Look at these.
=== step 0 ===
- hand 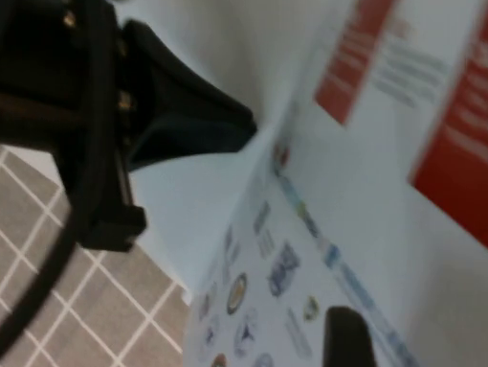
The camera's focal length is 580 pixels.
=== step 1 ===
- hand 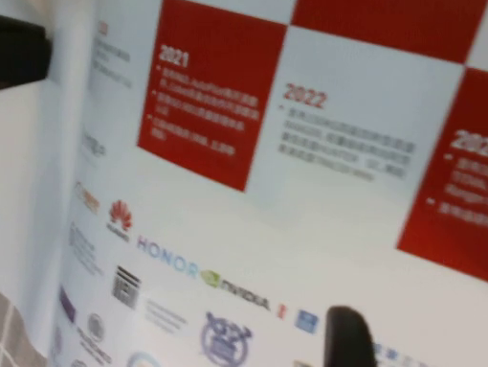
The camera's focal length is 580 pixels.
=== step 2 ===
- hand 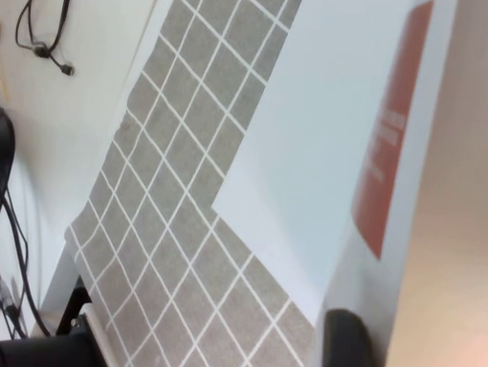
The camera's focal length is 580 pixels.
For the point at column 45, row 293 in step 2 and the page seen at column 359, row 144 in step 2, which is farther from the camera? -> the point at column 45, row 293 in step 2
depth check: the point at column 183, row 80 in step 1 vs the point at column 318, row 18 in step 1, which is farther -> the point at column 183, row 80 in step 1
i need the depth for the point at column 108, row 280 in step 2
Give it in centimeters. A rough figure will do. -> roughly 57 cm
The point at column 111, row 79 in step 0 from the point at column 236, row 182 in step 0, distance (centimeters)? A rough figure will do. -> roughly 10 cm
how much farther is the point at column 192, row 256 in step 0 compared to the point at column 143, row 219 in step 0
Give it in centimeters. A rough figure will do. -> roughly 11 cm
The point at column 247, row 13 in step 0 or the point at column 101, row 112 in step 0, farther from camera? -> the point at column 247, row 13 in step 0
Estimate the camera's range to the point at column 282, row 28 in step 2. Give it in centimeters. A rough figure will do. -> roughly 39 cm
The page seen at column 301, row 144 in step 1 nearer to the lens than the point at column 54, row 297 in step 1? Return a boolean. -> true
